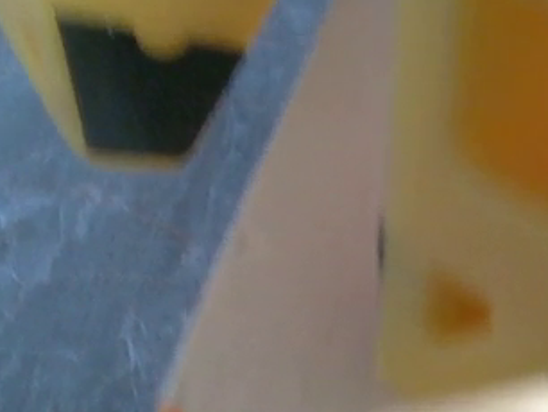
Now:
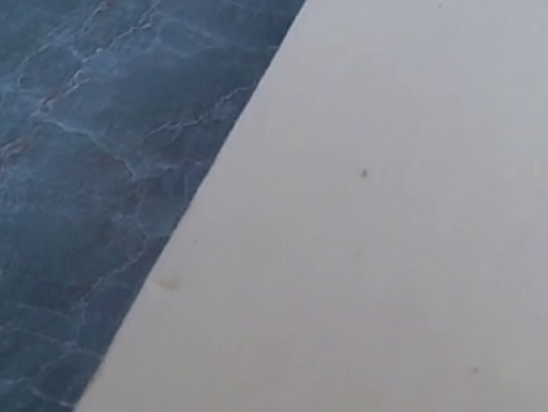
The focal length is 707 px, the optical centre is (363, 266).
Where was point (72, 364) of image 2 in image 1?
out of view
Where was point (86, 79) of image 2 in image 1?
out of view
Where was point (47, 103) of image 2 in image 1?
out of view
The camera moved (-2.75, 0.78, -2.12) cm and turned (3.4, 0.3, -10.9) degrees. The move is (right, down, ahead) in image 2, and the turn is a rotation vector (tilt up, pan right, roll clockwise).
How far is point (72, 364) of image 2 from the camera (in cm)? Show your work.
Match in image 1: out of view, so can't triangulate
Depth by eye ≈ 17.4 cm
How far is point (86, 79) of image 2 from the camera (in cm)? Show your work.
Match in image 1: out of view, so can't triangulate
Depth by eye ≈ 24.0 cm
